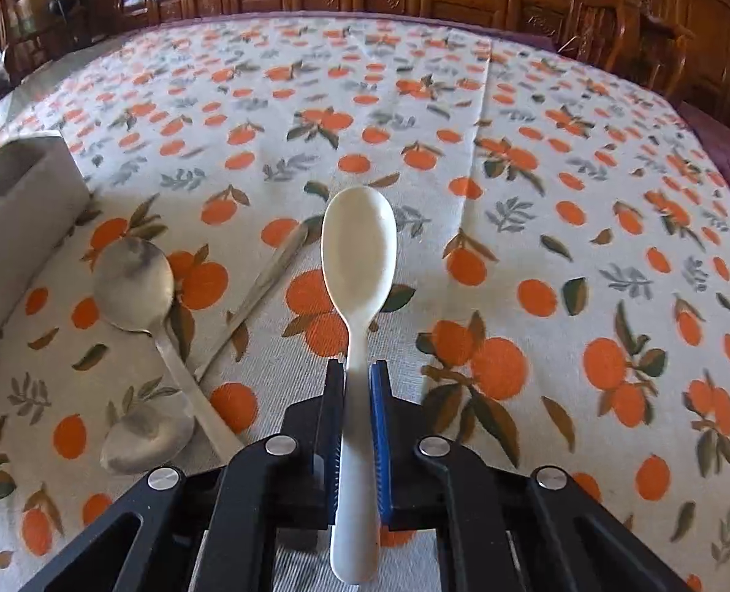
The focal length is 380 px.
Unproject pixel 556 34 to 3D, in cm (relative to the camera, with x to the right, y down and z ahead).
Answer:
(58.0, -76.9, 81.5)

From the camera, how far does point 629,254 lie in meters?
0.186

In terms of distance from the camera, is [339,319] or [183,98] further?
[183,98]

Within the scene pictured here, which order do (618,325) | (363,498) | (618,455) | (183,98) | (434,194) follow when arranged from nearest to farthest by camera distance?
(363,498) < (618,455) < (618,325) < (434,194) < (183,98)

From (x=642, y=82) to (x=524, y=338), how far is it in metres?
0.755

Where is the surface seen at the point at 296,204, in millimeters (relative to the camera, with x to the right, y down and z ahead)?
(-38, -51, 203)

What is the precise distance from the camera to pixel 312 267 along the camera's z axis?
0.577ft

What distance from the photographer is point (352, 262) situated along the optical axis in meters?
0.151

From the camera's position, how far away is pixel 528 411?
13.4 centimetres

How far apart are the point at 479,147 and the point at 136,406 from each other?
0.842ft

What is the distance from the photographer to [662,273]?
0.178 m

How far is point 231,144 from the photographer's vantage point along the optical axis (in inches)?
9.60

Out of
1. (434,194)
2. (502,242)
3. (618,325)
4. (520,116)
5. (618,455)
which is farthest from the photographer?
(520,116)

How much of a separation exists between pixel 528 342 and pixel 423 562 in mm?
99

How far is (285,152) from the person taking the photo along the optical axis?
0.773ft

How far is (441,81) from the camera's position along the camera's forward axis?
31.5cm

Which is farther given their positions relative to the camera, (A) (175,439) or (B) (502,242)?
(B) (502,242)

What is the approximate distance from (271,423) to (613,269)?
19.1 centimetres

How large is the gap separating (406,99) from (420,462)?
11.49 inches

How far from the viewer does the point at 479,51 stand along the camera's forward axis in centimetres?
39.5

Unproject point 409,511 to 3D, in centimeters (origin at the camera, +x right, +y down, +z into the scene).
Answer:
(0.9, 4.4, 6.7)

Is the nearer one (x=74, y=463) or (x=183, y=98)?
(x=74, y=463)

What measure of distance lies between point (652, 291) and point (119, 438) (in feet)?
0.896
